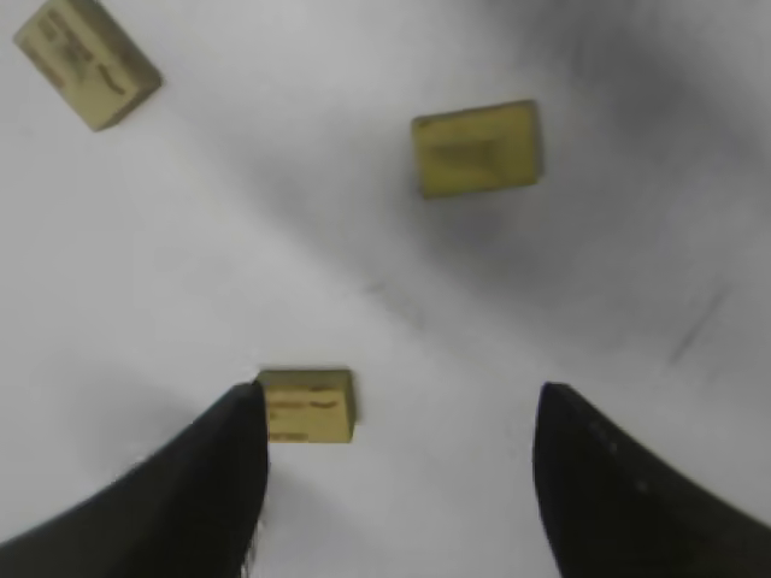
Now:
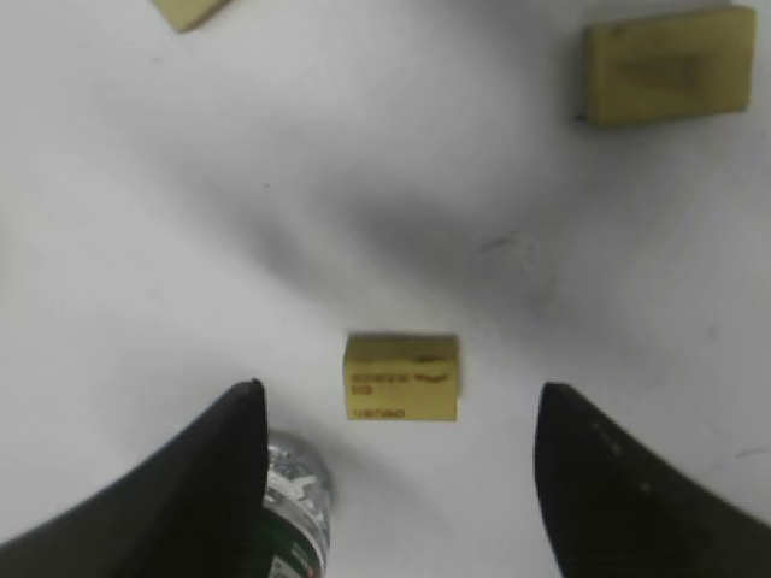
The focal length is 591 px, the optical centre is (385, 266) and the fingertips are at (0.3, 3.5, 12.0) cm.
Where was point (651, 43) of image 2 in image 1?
[453, 133]
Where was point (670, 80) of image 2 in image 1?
[471, 160]
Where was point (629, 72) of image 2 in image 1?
[441, 156]
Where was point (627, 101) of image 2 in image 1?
[440, 178]
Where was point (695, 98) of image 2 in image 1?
[496, 174]
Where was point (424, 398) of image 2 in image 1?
[322, 423]
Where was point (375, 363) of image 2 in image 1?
[277, 392]
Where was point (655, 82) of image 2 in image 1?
[460, 163]
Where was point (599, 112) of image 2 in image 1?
[424, 187]
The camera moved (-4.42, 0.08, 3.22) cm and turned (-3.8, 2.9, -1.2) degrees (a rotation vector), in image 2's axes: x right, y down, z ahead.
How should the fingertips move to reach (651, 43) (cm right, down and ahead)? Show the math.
Match in image 1: (453, 133)
Lens distortion: small
Without the rotation = (453, 133) rotated by (3.8, -2.9, 1.2) degrees = (427, 93)
Shift in x = 427 - 651 = -224 px
Pixels from centre = 427 - 385 = 42 px
Depth = (focal length * move right - pixels from centre * move ahead) / shift = (591 * (-4.42) - 42 * 3.22) / (-224) = (-2612.22 - 135.24) / (-224) = -2747.46 / (-224) = 12.3 cm
Right of the camera = (x - centre x) * depth / focal length = (651 - 385) * 12.3 / 591 = 5.5 cm
Down from the camera = (y - centre y) * depth / focal length = (43 - 266) * 12.3 / 591 = -4.6 cm
Offset = (right, down, depth) - fingertips = (5.5, -4.6, 12.3) - (0.3, 3.5, 12.0) = (5.2, -8.1, 0.3) cm
Would closing now pinch that exact spot? no
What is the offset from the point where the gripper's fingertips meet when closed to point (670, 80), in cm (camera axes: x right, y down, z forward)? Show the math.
Match in image 1: (471, 160)
Lens distortion: small
Without the rotation = (471, 160) rotated by (3.8, -2.9, 1.2) degrees = (444, 121)
Shift in x = 444 - 670 = -226 px
Pixels from centre = 444 - 385 = 59 px
Depth = (focal length * move right - pixels from centre * move ahead) / shift = (591 * (-4.42) - 59 * 3.22) / (-226) = (-2612.22 - 189.98) / (-226) = -2802.2 / (-226) = 12.4 cm
Right of the camera = (x - centre x) * depth / focal length = (670 - 385) * 12.4 / 591 = 6.0 cm
Down from the camera = (y - centre y) * depth / focal length = (80 - 266) * 12.4 / 591 = -3.9 cm
Offset = (right, down, depth) - fingertips = (6.0, -3.9, 12.4) - (0.3, 3.5, 12.0) = (5.7, -7.4, 0.4) cm
Would closing now pinch that exact spot? no
